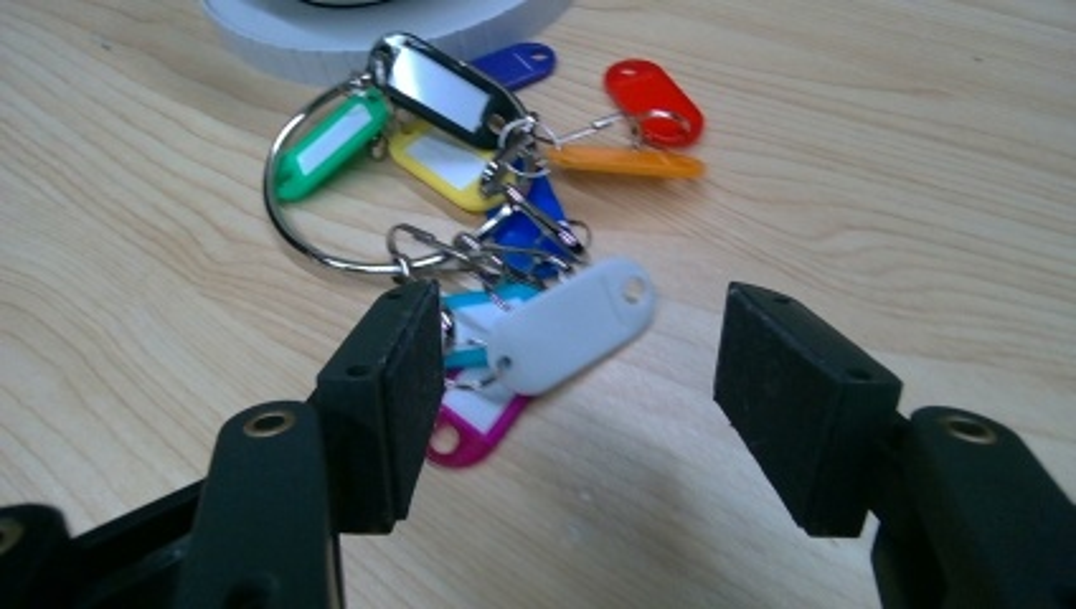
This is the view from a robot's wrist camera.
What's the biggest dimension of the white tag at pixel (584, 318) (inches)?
1.9
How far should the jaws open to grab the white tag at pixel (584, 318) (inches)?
0.9
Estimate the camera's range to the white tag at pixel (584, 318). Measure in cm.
13.8
